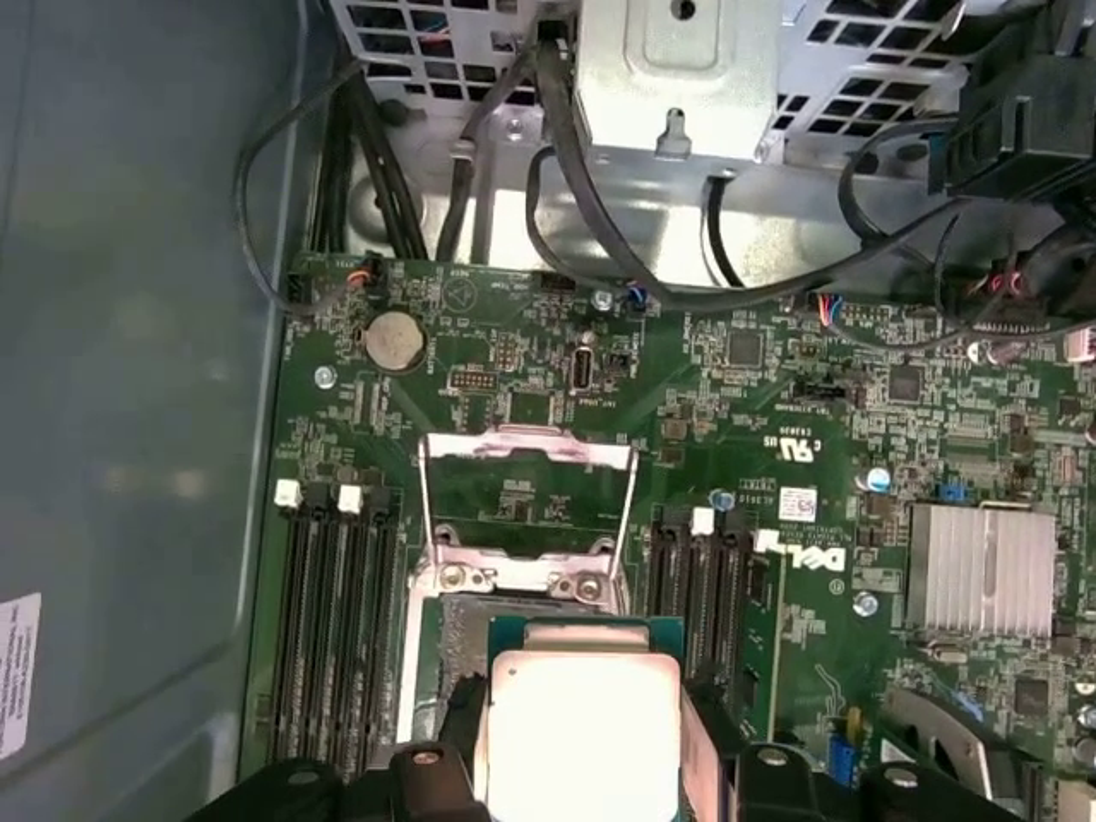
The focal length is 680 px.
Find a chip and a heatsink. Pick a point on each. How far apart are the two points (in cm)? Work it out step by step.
Chip: pixel (903, 386), depth ~ 24.1 cm
Heatsink: pixel (980, 560), depth ~ 22.5 cm
Gap in the image plane ~ 6.2 cm
Depth gap = 24.1 - 22.5 = 1.6 cm
Straight-line distance = sqrt(gap in the image plane**2 + depth gap**2) = sqrt(6.2**2 + 1.6**2) = 6.4 cm
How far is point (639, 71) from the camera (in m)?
0.161
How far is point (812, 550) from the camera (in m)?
0.238
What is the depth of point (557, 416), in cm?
23.9
